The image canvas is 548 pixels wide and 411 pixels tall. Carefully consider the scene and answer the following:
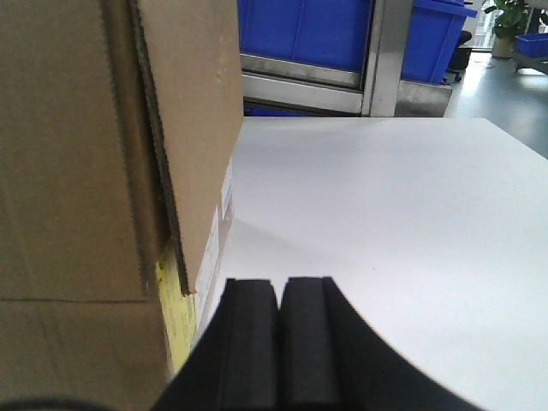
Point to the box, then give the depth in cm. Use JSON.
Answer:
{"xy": [86, 171], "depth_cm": 16.0}

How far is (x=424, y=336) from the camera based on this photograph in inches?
13.47

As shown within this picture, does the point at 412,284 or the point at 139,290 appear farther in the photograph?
the point at 412,284

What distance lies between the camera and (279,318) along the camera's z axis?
0.306 feet

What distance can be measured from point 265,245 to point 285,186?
13.3 centimetres

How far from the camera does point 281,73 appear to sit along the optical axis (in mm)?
810

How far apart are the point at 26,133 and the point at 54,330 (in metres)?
0.10

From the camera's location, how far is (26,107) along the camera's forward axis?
15.0 cm

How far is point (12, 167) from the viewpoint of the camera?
0.524 ft

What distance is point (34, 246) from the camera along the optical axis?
0.574 ft

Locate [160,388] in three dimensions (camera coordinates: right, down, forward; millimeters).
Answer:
(-56, 99, 214)

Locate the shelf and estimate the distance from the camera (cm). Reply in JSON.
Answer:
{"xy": [300, 81], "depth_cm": 80.4}

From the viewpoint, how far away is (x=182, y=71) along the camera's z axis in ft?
0.63

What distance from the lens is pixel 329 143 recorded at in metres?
0.69

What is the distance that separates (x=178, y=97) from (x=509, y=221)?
449mm

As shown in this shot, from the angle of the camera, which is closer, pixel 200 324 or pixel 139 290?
pixel 139 290

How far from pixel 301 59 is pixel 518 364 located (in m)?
0.64

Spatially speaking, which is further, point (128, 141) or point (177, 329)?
point (177, 329)

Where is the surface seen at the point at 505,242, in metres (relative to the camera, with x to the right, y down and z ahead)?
(0.248, 0.055, 0.456)
